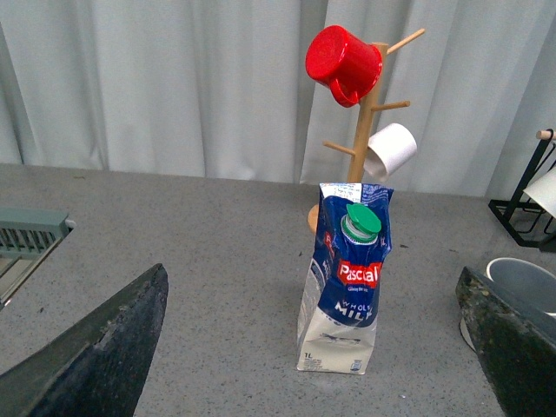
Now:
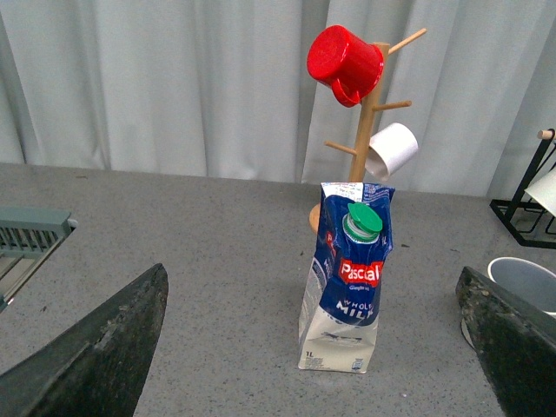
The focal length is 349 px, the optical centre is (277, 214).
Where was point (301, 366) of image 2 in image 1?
[299, 367]
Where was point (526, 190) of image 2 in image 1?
[525, 190]
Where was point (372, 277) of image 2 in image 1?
[370, 278]
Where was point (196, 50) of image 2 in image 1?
[194, 51]
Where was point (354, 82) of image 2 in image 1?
[352, 82]
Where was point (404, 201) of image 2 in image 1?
[403, 201]
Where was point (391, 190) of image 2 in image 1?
[390, 191]
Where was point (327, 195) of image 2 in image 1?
[325, 196]
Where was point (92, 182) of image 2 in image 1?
[90, 183]
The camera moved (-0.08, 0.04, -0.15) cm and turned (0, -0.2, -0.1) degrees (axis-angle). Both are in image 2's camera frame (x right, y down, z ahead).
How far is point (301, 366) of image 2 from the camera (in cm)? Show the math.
In image 1: (299, 367)
Lens distortion: small
Without the rotation = (299, 367) rotated by (0, 0.2, 0.1) degrees = (300, 367)
Parallax in x = 300 - 301 = -1 px, too small to triangulate
Estimated depth ≈ 37.3 cm
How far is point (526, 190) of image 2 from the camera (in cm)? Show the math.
In image 1: (525, 190)
Lens distortion: small
Without the rotation = (525, 190) rotated by (0, 0.2, 0.1) degrees = (527, 190)
Parallax in x = 527 - 526 = 1 px, too small to triangulate
Estimated depth ≈ 56.3 cm
